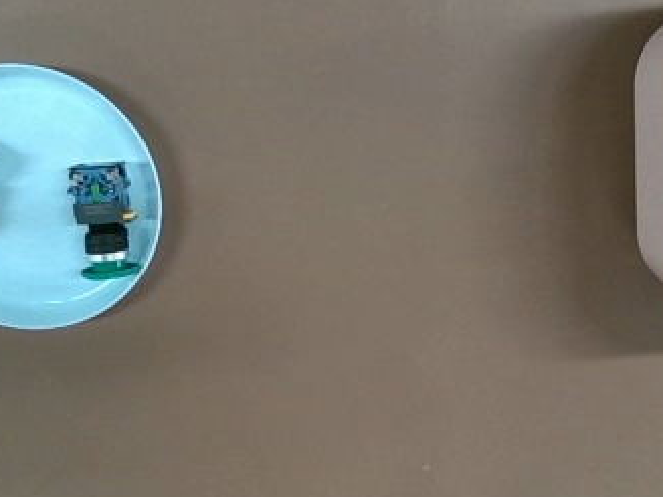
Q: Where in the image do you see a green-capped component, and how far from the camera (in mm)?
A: x=104, y=213, 529 millimeters
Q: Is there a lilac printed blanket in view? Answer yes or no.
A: No.
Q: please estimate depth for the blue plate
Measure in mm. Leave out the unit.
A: 567
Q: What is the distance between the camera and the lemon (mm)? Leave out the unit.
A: Not found.
